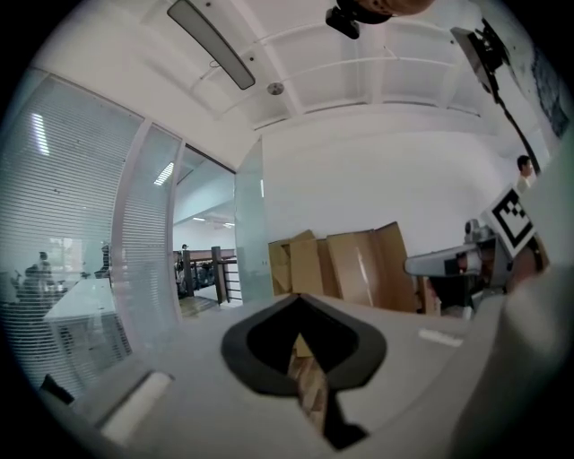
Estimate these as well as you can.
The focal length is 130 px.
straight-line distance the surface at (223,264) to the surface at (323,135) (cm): 279.9
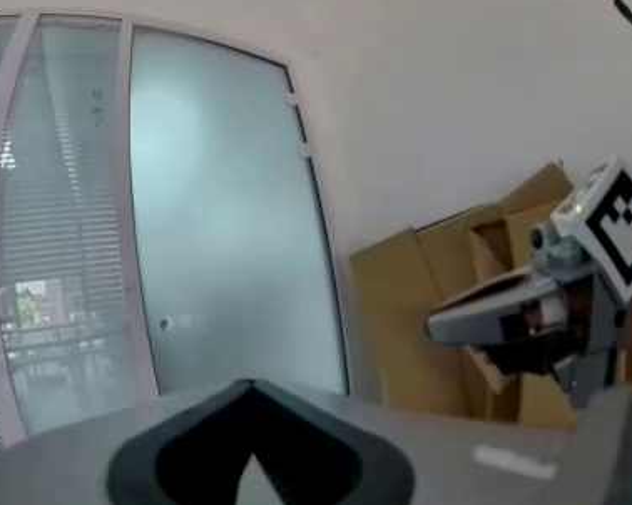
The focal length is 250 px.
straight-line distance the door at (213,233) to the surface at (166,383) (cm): 52.5
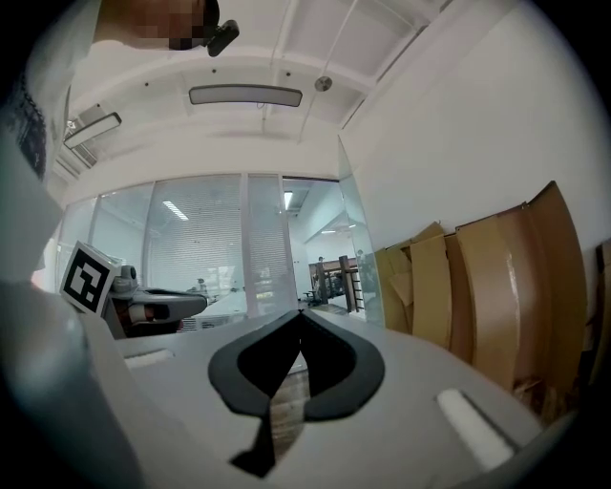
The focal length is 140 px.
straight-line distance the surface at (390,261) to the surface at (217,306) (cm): 170.6
